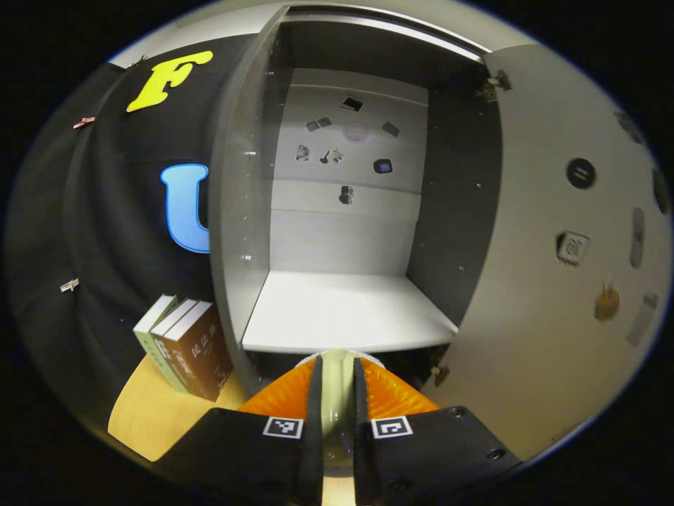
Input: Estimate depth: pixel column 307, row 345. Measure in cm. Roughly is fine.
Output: 29 centimetres.
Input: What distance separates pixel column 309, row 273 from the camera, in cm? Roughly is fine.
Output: 56 centimetres.
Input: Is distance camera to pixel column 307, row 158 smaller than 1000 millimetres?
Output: Yes.
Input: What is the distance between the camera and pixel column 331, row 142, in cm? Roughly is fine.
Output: 47 centimetres.
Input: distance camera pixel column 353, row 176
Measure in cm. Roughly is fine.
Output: 51 centimetres.
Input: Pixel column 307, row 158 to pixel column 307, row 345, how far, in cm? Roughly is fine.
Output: 44 centimetres.
